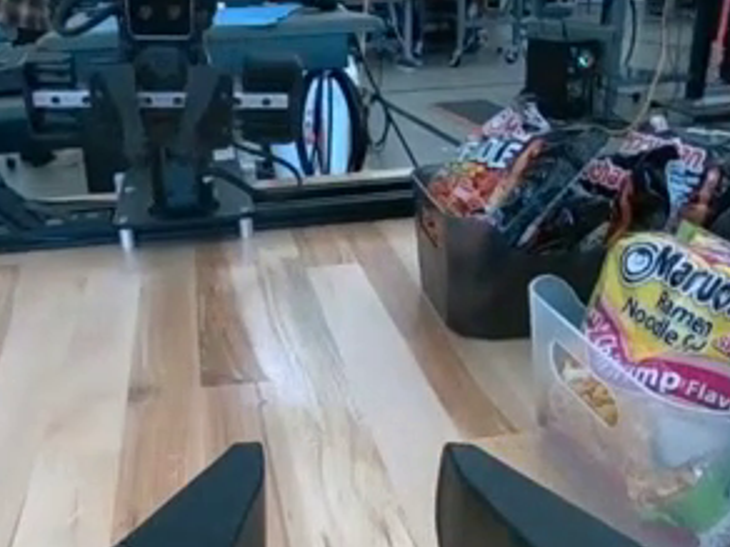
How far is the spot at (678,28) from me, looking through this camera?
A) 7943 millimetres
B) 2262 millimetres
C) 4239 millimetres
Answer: C) 4239 millimetres
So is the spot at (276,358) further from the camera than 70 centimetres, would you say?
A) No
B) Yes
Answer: A) No
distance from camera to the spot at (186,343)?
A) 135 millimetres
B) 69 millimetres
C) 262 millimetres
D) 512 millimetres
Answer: D) 512 millimetres
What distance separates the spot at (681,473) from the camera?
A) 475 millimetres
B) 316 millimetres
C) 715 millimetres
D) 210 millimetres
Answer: B) 316 millimetres
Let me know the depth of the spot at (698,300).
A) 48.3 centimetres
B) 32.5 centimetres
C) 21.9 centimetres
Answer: B) 32.5 centimetres
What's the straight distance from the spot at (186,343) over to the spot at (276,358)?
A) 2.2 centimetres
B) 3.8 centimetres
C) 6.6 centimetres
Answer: C) 6.6 centimetres
